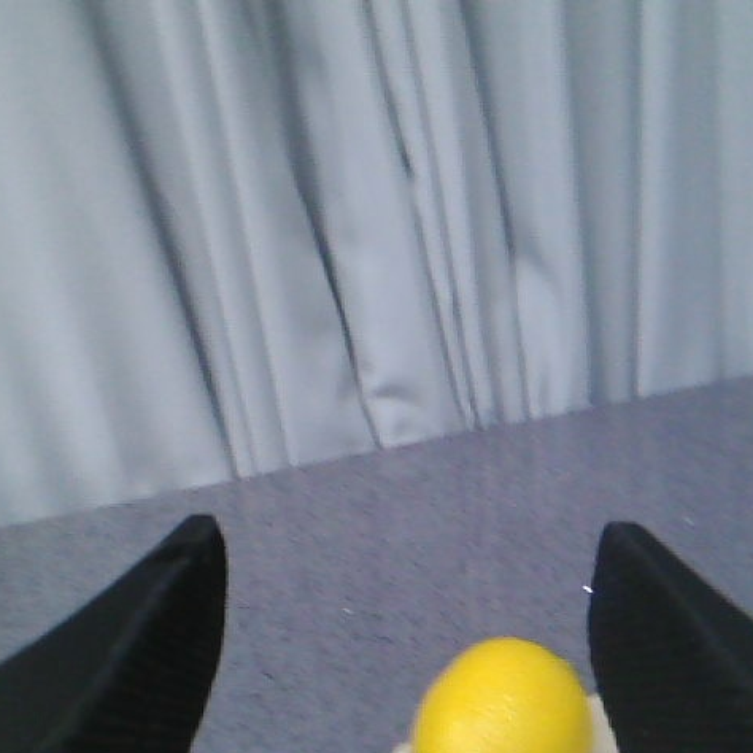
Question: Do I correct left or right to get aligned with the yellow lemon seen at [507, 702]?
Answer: I'm going with right.

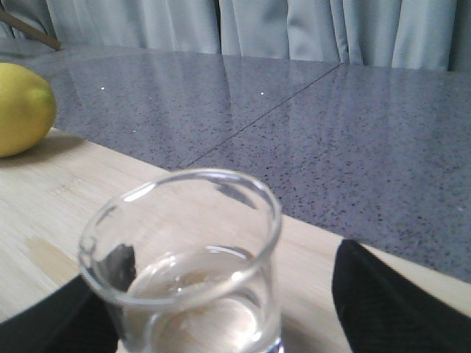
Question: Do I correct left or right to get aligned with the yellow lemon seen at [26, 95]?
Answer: I'm going with left.

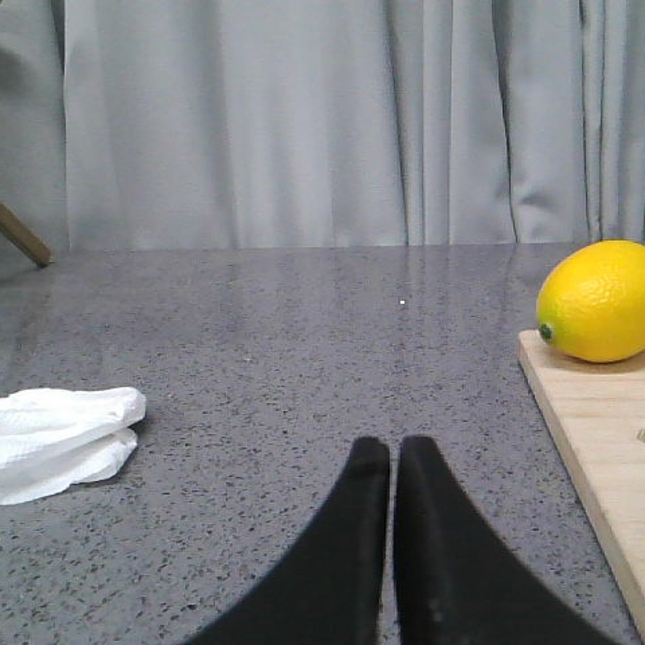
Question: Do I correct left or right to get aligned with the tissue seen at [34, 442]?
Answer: I'm going with left.

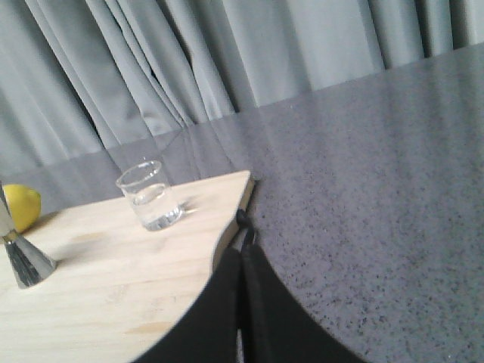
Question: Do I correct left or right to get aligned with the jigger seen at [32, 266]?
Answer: I'm going with left.

